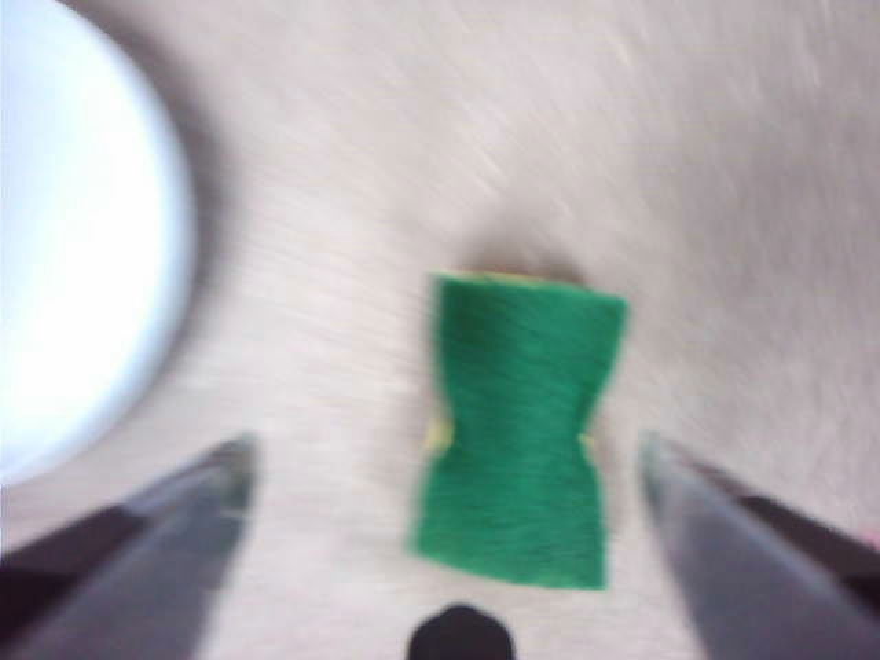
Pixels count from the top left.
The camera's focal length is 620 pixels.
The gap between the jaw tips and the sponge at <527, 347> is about 3.1 inches.
